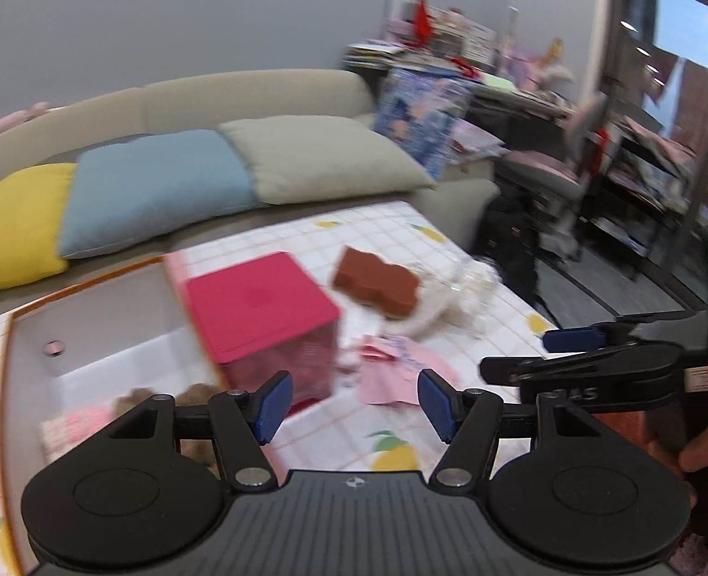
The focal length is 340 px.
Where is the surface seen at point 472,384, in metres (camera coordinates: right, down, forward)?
(0.147, 0.119, 0.395)

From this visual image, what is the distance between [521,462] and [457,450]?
0.61 inches

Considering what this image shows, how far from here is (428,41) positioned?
4.560 ft

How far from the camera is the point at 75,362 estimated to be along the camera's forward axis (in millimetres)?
321

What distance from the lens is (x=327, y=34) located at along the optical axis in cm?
130.5

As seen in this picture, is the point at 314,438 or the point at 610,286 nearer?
the point at 314,438

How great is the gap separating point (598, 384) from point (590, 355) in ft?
0.102

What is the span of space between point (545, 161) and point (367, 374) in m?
1.580

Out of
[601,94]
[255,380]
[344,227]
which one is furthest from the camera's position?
[601,94]

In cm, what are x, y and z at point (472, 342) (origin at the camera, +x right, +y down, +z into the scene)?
(16.4, 7.5, 45.3)

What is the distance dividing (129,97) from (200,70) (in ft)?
1.119

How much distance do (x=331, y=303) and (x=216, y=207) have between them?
1.422 ft

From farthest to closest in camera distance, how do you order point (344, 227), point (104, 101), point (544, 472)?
point (104, 101), point (344, 227), point (544, 472)

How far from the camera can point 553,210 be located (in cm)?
179.1

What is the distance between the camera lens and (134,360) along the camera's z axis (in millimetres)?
359

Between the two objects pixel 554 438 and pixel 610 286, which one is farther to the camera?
pixel 610 286

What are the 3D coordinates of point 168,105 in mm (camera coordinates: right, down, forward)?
(-676, -672, 991)

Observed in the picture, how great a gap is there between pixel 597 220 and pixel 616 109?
758 mm

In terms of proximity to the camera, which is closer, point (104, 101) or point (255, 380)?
point (255, 380)

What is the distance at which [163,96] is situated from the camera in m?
0.973

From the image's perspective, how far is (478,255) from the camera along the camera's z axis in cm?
105.4

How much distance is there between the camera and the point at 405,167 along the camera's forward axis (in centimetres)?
80.2

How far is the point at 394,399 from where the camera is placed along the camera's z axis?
34.9 centimetres
